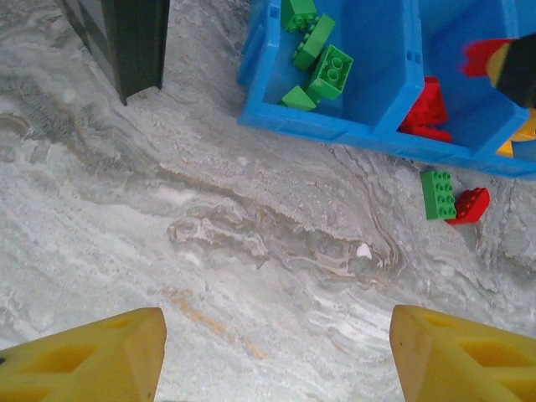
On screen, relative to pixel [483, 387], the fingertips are higher.
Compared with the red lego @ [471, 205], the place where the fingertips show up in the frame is lower.
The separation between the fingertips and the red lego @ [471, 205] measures 426 mm.
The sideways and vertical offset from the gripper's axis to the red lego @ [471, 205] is 257 mm right and 118 mm down.
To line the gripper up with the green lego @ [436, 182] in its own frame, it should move 211 mm right and 90 mm down.
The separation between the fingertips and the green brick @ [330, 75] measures 323 mm.
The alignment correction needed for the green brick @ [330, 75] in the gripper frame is 59 mm right and 41 mm up.
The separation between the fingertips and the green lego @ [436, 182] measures 403 mm.
